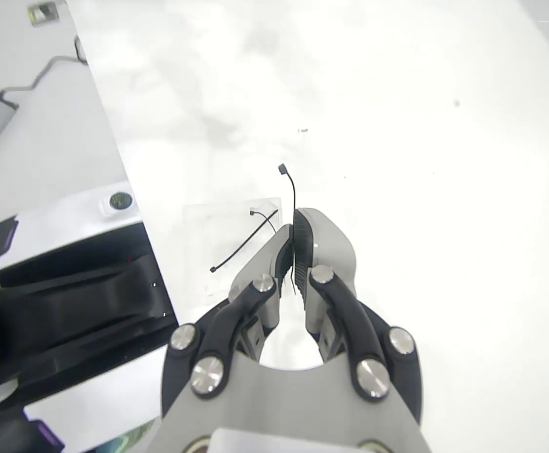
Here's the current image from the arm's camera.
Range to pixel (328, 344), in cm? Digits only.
7.9
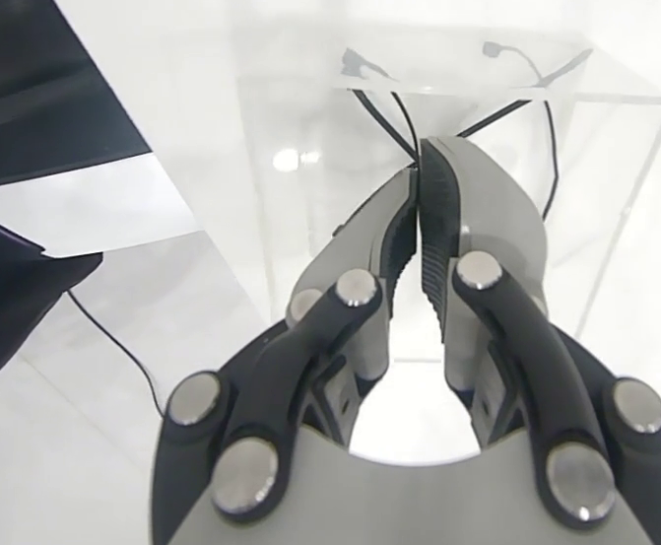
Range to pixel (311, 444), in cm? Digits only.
7.1
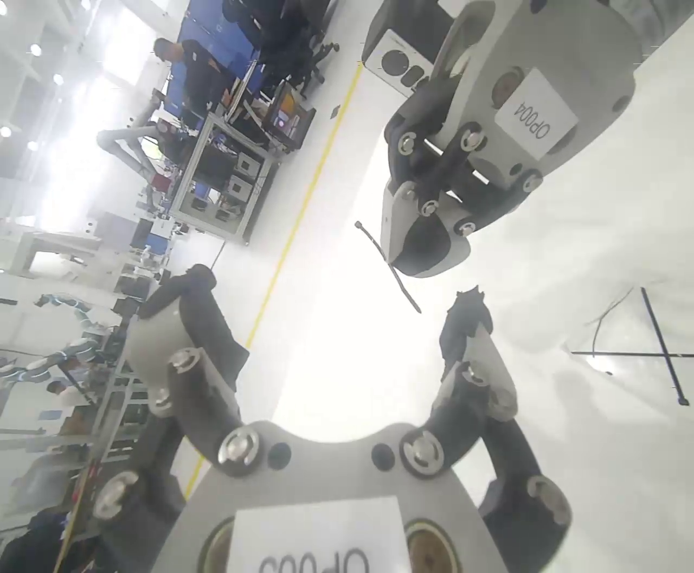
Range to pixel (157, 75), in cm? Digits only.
337.7
